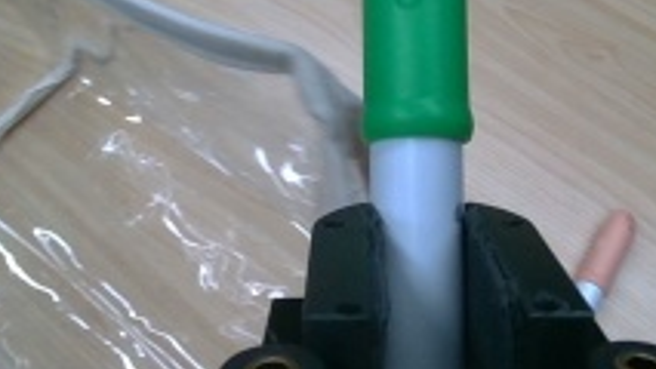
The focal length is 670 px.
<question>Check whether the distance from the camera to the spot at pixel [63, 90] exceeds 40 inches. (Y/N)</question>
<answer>N</answer>
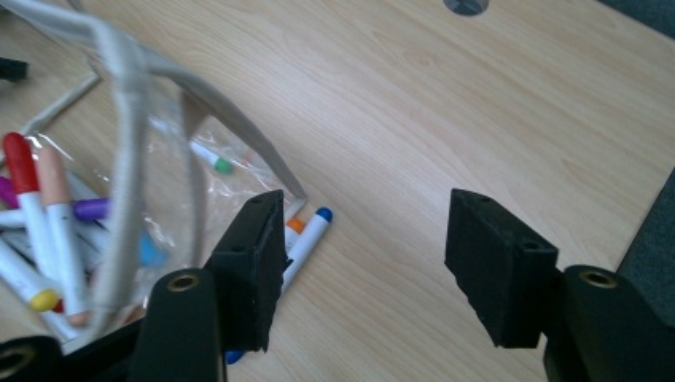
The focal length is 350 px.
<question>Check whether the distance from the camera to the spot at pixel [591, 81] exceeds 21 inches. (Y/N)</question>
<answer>N</answer>
